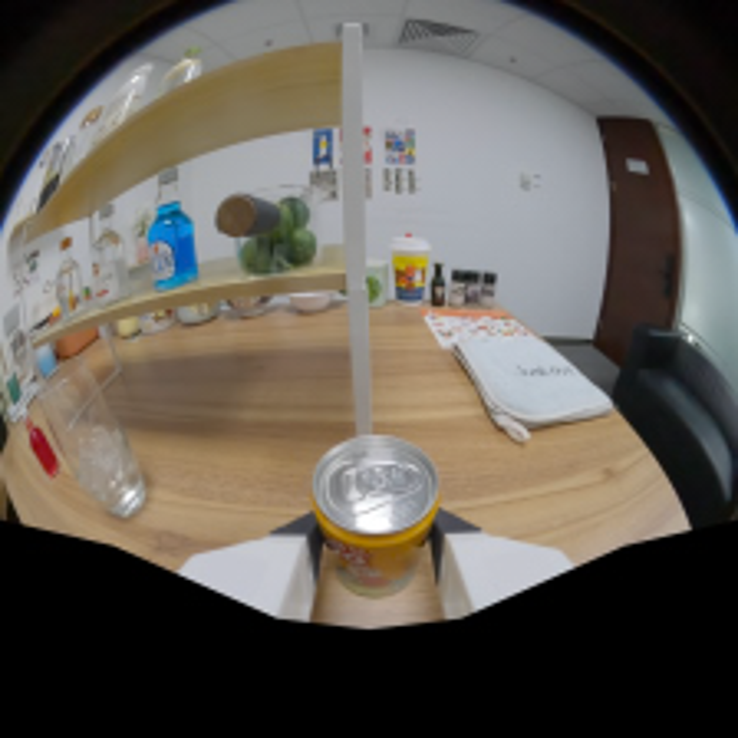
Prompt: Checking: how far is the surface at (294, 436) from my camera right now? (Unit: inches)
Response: approximately 10.6in

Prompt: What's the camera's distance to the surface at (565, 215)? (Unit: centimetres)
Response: approximately 165.3cm

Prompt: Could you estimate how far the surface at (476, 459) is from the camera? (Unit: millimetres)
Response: approximately 238mm

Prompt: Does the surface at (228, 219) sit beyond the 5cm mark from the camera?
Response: yes

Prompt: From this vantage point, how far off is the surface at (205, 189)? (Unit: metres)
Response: approximately 1.489m

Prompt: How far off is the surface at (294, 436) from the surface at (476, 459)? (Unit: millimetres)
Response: approximately 172mm

